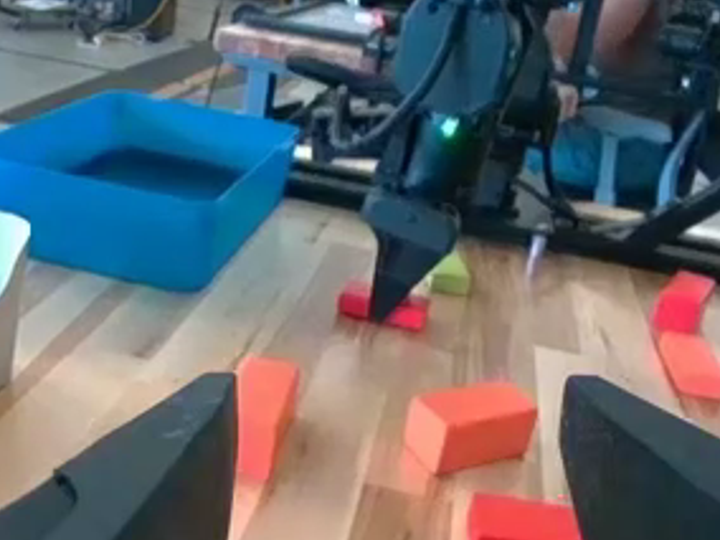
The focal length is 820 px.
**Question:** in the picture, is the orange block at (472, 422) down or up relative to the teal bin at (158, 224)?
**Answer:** Down.

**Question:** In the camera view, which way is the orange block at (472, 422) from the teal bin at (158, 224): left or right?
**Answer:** Right.

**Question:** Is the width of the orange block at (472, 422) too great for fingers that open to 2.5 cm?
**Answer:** Yes.

